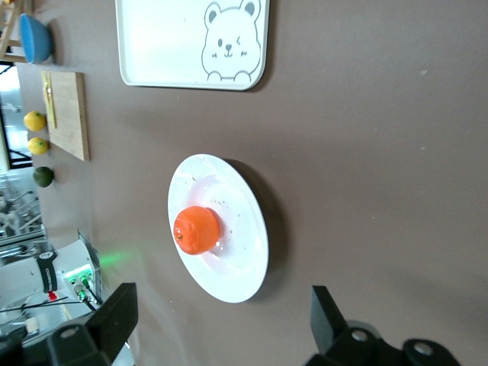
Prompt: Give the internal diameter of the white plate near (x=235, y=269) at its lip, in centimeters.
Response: 21.5 centimetres

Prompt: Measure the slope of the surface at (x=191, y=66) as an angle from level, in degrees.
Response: 1 degree

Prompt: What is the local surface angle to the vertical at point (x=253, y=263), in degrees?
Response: 66 degrees

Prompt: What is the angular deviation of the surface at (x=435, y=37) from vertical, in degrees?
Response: 90 degrees

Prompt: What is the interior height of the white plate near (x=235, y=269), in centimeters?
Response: 2.7 centimetres

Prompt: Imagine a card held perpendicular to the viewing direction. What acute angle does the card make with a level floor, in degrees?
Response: 46 degrees

